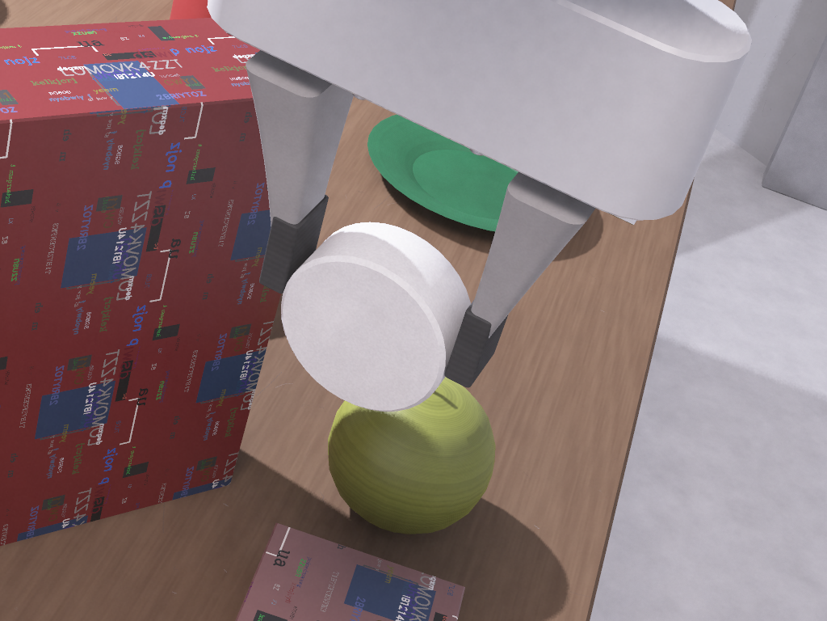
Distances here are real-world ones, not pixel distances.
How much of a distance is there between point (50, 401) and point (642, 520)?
1.66 metres

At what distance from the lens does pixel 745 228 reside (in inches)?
118.33

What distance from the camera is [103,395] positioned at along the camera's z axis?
63.1 centimetres

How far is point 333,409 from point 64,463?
0.18 meters

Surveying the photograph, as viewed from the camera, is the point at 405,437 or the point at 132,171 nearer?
the point at 132,171

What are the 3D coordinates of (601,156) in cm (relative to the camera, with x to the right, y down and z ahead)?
(4.5, -3.7, 37.5)

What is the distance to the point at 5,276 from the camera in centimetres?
56.3

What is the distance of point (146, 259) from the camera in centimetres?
59.9

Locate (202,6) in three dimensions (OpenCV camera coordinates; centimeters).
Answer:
(-14.4, -20.7, 106.0)

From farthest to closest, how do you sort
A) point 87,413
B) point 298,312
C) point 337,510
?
point 337,510
point 87,413
point 298,312

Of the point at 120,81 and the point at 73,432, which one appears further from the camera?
the point at 73,432

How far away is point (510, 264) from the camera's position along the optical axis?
410 mm

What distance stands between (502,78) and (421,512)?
1.129 feet

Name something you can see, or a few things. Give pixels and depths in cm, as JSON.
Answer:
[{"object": "cylinder", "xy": [375, 316], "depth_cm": 44.1}]

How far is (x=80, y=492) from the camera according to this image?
65.8 centimetres

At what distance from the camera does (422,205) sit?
0.95 metres

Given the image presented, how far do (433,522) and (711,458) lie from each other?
1.72 metres

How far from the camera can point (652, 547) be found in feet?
7.02
